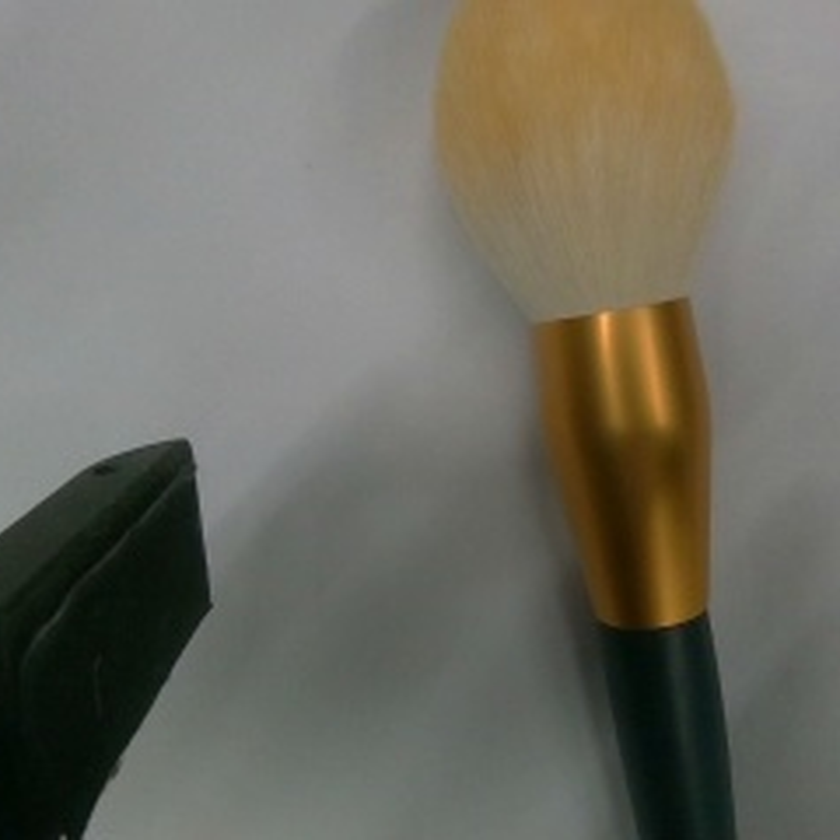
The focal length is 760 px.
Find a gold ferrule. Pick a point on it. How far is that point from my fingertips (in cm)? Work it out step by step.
Where the fingertips would meet: pixel (531, 470), depth ≈ 11.4 cm
Gold ferrule: pixel (621, 383), depth ≈ 9.9 cm
Ahead = object depth - fingertip depth = 9.9 - 11.4 = -1.5 cm
Right of the fingertips ≈ 1.1 cm
Down from the fingertips ≈ -1.2 cm
Total distance = √(ahead² + right² + down²) = √((-1.5)² + 1.1² + (-1.2)²) = 2.2 cm
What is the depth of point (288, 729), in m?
0.13
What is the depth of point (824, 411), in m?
0.13
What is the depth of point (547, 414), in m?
0.10
